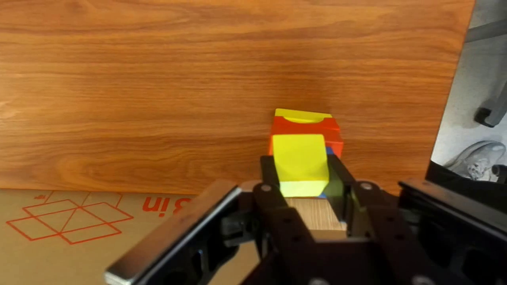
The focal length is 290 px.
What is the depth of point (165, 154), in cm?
36.5
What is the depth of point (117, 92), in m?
0.333
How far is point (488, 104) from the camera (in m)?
1.114
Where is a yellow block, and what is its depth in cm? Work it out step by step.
Pixel: (300, 154)
Opposite edges: (299, 134), (303, 196)
Apparent size = √((303 - 299)² + (196 - 134)²) = 62 px
Physical size ≈ 3.8 cm
Distance = focal length · physical size / apparent size = 290 · 3.8 / 62 = 17.8 cm
